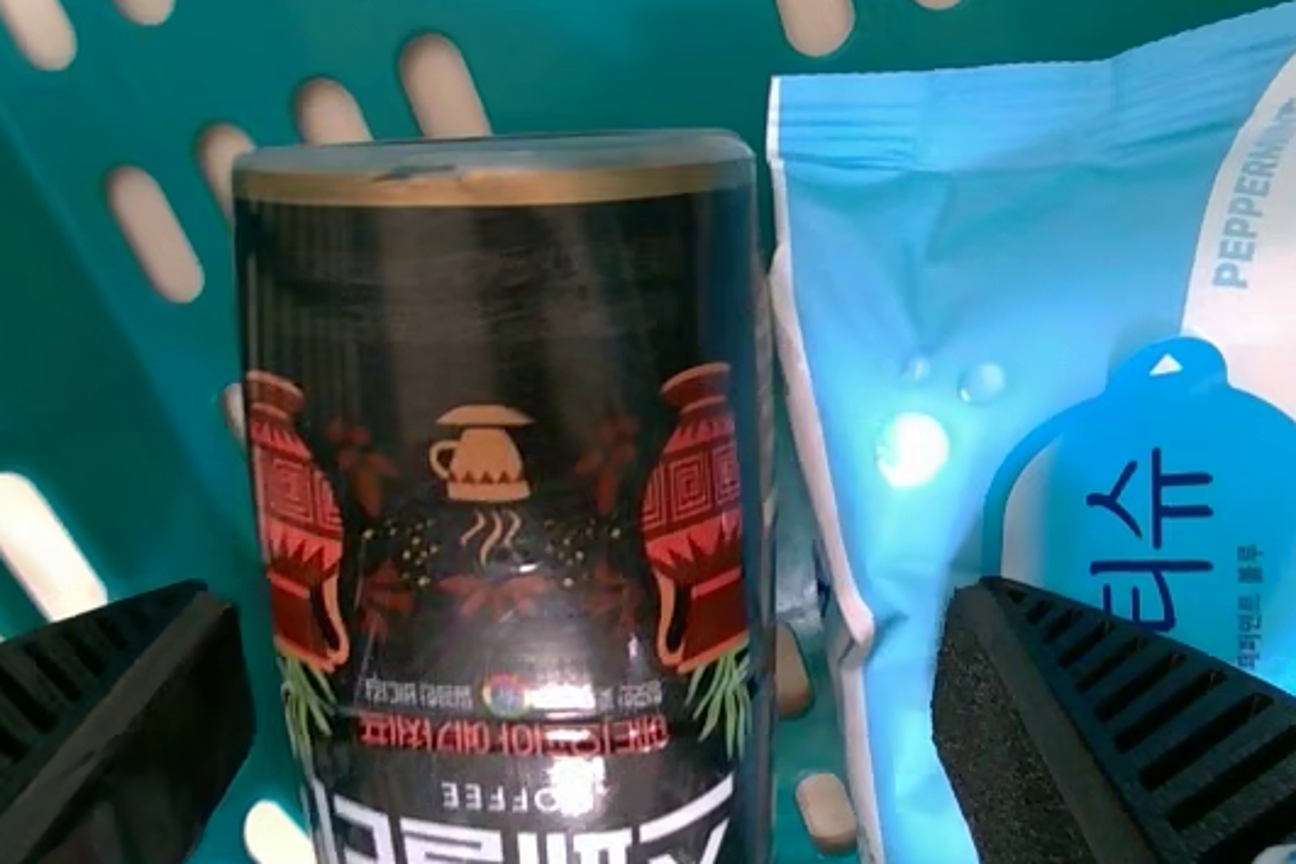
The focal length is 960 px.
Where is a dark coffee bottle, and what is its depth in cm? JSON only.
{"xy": [501, 513], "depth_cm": 9.9}
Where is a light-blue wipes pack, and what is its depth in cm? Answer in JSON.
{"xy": [906, 320], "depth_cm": 11.2}
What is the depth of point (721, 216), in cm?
10.0
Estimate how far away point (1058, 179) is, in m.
0.111
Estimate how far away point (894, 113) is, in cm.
11.2
